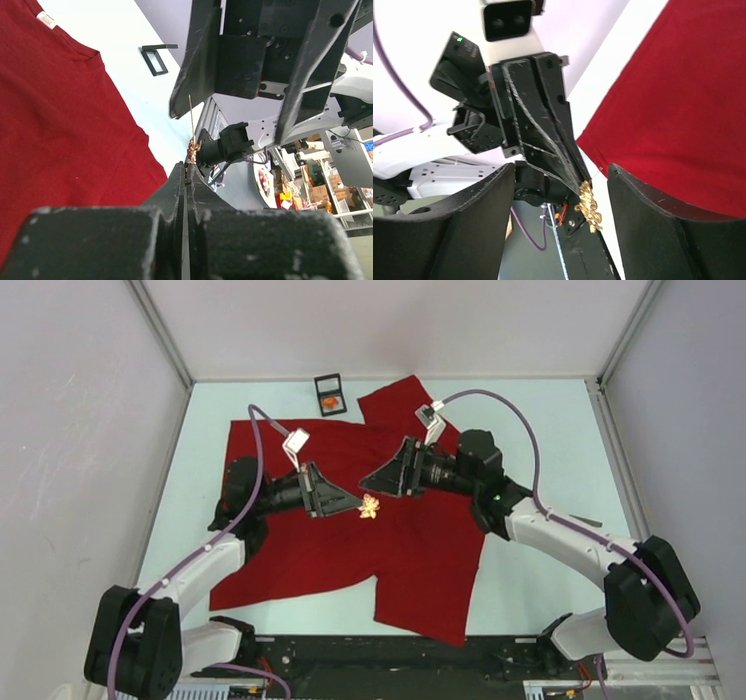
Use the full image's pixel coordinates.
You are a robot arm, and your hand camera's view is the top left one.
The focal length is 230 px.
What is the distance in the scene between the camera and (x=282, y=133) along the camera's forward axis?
128mm

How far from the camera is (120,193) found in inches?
14.43

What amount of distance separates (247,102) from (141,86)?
46.0 centimetres

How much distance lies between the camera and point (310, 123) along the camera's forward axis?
49.7 cm

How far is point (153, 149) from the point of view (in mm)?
479

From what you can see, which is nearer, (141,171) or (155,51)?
(141,171)

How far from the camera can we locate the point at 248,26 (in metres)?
0.181

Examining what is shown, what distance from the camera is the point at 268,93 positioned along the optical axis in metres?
0.203

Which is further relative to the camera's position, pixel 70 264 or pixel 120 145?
pixel 120 145

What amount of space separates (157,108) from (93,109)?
0.638ft

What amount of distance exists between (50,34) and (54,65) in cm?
5.5

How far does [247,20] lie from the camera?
180mm

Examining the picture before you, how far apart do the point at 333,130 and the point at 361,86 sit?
2.603 feet

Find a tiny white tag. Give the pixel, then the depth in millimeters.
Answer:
(48, 19), 360 millimeters

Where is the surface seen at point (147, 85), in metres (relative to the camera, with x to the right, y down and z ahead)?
(-0.098, -0.133, 0.545)

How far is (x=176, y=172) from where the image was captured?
4.94 inches

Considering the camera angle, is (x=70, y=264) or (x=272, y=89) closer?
(x=70, y=264)

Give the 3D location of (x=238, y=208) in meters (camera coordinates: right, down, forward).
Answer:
(0.161, 0.214, 0.727)

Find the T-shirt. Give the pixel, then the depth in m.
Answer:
[59, 116], 0.322 m

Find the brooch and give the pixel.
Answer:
(193,153)
